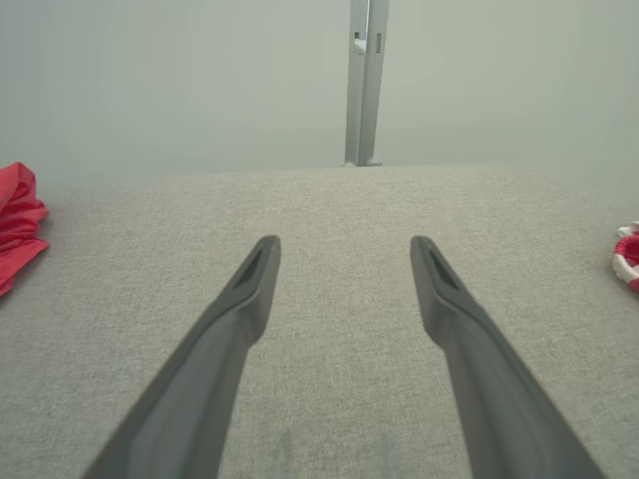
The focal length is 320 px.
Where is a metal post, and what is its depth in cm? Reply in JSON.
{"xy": [357, 80], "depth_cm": 66.0}
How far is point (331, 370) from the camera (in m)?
0.18
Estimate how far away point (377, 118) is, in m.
0.72
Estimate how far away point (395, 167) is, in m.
0.43
